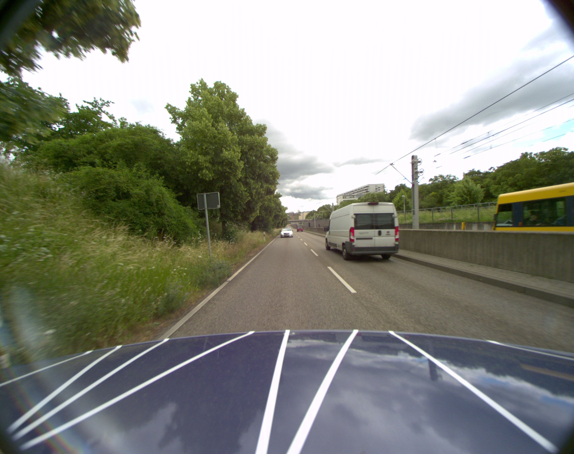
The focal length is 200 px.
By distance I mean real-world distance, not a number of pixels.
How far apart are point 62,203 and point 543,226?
18.3m

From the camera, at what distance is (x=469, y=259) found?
6.55 meters

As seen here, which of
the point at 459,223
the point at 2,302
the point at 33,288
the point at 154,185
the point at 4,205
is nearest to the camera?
the point at 2,302

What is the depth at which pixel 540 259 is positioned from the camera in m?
4.68

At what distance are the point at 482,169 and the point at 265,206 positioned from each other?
5574cm

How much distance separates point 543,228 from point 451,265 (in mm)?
5581

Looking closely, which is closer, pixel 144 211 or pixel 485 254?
pixel 485 254

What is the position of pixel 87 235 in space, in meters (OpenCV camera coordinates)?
(-6.04, 0.20, 6.07)

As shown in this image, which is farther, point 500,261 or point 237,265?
point 237,265

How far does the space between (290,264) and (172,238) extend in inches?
224

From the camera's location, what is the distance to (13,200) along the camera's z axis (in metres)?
5.59

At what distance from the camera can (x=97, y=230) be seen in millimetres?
6869

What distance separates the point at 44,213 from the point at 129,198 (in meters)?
2.87

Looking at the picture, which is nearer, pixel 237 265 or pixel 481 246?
pixel 481 246

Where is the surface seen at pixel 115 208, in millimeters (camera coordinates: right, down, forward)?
(-6597, -801, 7700)

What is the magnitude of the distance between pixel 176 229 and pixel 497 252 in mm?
11344

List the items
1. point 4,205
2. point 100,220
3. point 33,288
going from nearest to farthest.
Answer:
point 33,288
point 4,205
point 100,220

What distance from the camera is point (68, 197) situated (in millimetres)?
6764

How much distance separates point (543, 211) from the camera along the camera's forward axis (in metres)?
8.60

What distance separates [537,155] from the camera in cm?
3716

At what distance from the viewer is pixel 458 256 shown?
697cm

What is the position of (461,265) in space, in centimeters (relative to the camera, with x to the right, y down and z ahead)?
(594, 122, 692)

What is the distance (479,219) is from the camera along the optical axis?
52.6 feet
